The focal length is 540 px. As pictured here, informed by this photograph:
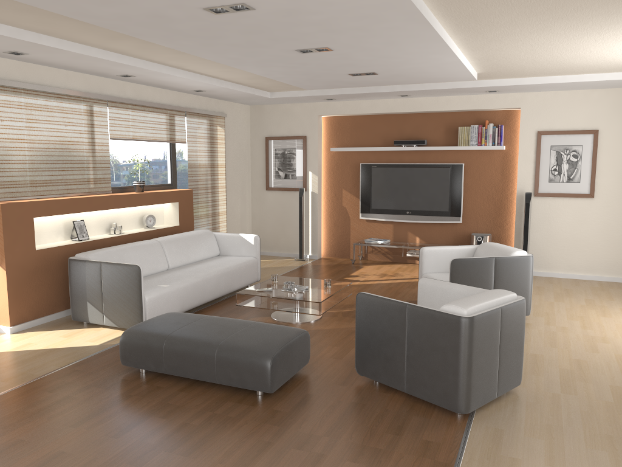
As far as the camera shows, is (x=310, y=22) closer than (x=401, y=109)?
Yes

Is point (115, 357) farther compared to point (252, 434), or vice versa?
point (115, 357)

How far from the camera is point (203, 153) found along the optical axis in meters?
7.80

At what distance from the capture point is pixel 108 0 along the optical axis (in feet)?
10.3

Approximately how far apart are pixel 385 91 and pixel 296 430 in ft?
17.1

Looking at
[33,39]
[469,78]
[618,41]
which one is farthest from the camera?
[469,78]

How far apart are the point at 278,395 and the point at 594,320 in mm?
3528

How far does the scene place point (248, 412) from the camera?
3.41 metres

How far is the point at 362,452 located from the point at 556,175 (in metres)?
5.64

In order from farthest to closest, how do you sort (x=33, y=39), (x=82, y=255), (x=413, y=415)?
(x=82, y=255) > (x=33, y=39) > (x=413, y=415)

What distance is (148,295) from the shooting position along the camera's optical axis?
195 inches

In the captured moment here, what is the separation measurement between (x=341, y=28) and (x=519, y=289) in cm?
310

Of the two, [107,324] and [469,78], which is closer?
[107,324]

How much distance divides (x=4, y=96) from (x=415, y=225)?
5.73 meters

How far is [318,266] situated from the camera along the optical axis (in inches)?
324

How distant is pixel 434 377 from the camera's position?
11.1ft

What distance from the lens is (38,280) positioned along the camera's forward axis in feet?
17.2

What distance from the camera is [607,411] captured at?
11.3ft

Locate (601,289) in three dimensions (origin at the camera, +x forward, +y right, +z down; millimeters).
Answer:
(6706, 3611, 699)

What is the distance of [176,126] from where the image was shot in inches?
284

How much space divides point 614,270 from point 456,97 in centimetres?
315

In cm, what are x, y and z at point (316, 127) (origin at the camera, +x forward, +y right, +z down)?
(856, 9, -168)

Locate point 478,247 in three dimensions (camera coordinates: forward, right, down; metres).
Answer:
(5.91, 1.84, 0.15)
